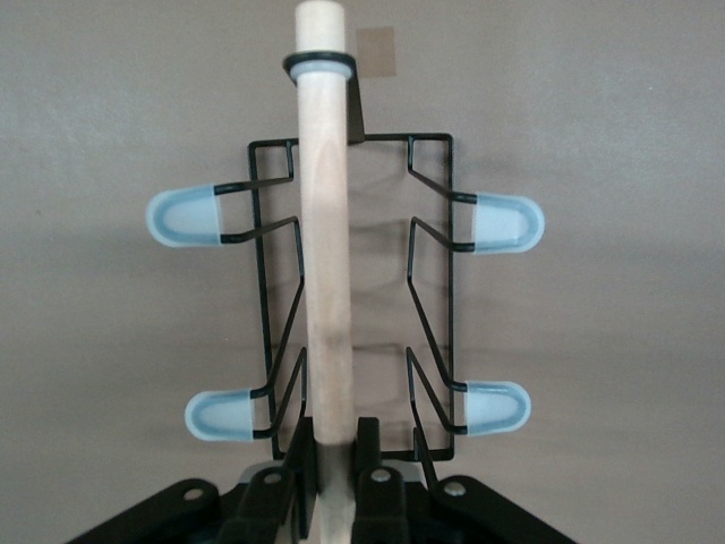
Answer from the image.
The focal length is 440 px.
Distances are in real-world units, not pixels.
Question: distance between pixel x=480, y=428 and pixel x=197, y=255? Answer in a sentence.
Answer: The 3D distance between pixel x=480, y=428 and pixel x=197, y=255 comes to 22.4 centimetres.

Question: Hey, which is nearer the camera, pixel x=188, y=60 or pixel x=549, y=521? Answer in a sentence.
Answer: Weighing pixel x=188, y=60 against pixel x=549, y=521 for camera distance, the nearer is pixel x=188, y=60.

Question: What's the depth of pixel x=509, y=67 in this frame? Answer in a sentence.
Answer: The depth at pixel x=509, y=67 is 27.6 centimetres.

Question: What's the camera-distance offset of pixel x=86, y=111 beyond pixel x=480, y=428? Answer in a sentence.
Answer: The distance from the camera to pixel x=86, y=111 minus the distance to pixel x=480, y=428 comes out to 12.3 centimetres.

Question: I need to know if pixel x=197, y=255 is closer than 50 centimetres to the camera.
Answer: yes

